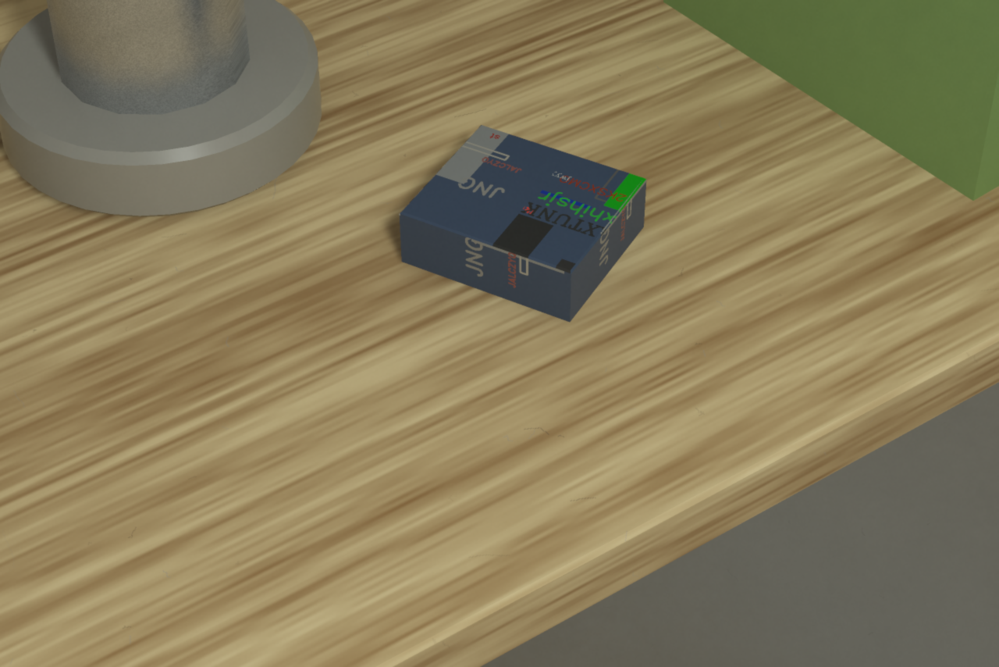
The camera's distance to the point at (829, 16) is greater than its distance to the point at (36, 646) by 201mm.
The box at pixel (523, 222) sits 825mm from the camera.
From where the picture was taken, the point at (100, 123) is about 863mm away.
From the box at pixel (523, 222) to the point at (829, 16) it is 183mm.
The range from the camera to the point at (535, 271) is 812mm.
